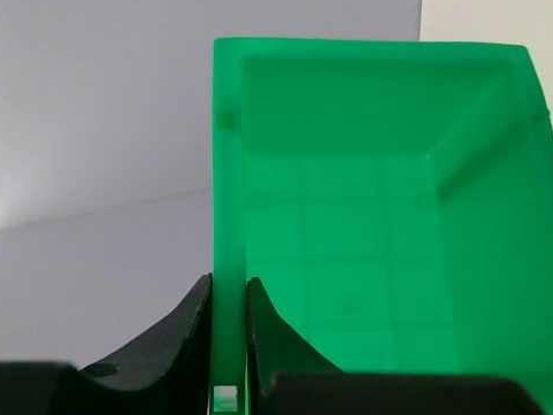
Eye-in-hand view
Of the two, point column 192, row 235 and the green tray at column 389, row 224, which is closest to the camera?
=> the green tray at column 389, row 224
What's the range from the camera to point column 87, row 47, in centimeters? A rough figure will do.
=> 55cm
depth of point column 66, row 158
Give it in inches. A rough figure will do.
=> 28in
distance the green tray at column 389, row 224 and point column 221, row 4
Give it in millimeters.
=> 412mm
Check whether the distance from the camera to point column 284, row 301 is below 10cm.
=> no
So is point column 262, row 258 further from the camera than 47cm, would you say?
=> no
